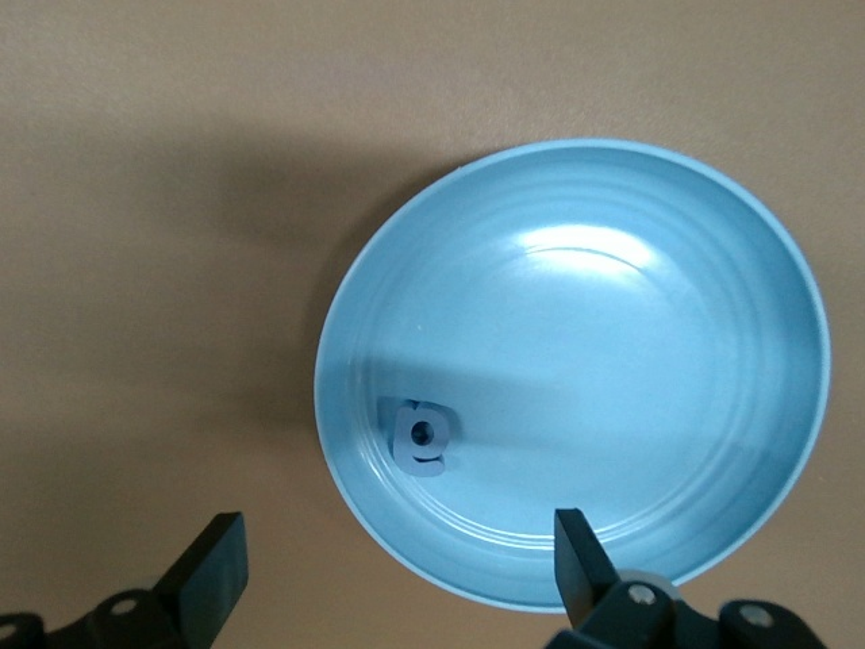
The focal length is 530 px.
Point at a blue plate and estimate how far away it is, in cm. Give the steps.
Location: (581, 325)
Edges: (320, 430), (824, 312)
Span in the image = sqrt((824 - 320)^2 + (430 - 312)^2) = 518 px
Physical span ≈ 19.1 cm
Distance = focal length * physical span / span in the image = 530 * 19.1 / 518 = 19.5 cm
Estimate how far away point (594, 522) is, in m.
0.234
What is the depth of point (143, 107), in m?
0.197
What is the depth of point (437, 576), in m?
0.223
